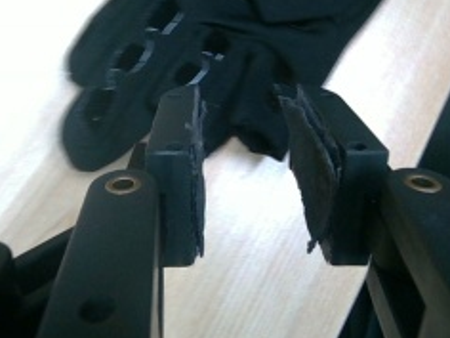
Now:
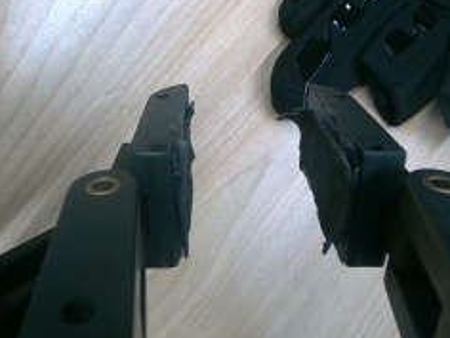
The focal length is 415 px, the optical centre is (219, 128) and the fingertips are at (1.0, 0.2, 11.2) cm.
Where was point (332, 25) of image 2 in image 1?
[113, 72]
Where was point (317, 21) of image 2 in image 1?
[99, 69]
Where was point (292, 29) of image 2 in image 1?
[82, 78]
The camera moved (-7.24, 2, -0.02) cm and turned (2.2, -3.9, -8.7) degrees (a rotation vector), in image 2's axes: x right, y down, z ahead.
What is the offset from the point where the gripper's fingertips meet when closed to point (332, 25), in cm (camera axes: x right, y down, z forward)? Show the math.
Match in image 1: (113, 72)
Lens distortion: small
Corrected for the turn = (113, 72) rotated by (-2.2, 3.9, 8.7) degrees = (151, 76)
Disparity in x = 151 − 332 = -181 px
Pixels from centre = 151 − 219 = -68 px
Depth = (focal length × move right − pixels from centre × move ahead) / disparity = (415 × (-7.24) − (-68) × (-0.02)) / (-181) = (-3004.6 − 1.36) / (-181) = -3005.96 / (-181) = 16.6 cm
Right of the camera = (x − centre x) × depth / focal length = (332 − 219) × 16.6 / 415 = 4.5 cm
Down from the camera = (y − centre y) × depth / focal length = (25 − 128) × 16.6 / 415 = -4.1 cm
Offset = (right, down, depth) − fingertips = (4.5, -4.1, 16.6) − (1.0, 0.2, 11.2) = (3.5, -4.3, 5.4) cm
If I closed now, would that point be between the fingertips? no
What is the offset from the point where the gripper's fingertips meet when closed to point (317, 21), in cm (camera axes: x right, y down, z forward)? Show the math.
Match in image 1: (99, 69)
Lens distortion: small
Corrected for the turn = (99, 69) rotated by (-2.2, 3.9, 8.7) degrees = (138, 71)
Disparity in x = 138 − 317 = -179 px
Pixels from centre = 138 − 219 = -81 px
Depth = (focal length × move right − pixels from centre × move ahead) / disparity = (415 × (-7.24) − (-81) × (-0.02)) / (-179) = (-3004.6 − 1.62) / (-179) = -3006.22 / (-179) = 16.8 cm
Right of the camera = (x − centre x) × depth / focal length = (317 − 219) × 16.8 / 415 = 4.0 cm
Down from the camera = (y − centre y) × depth / focal length = (21 − 128) × 16.8 / 415 = -4.3 cm
Offset = (right, down, depth) − fingertips = (4.0, -4.3, 16.8) − (1.0, 0.2, 11.2) = (3.0, -4.5, 5.6) cm
If I closed now, would that point be between the fingertips? no
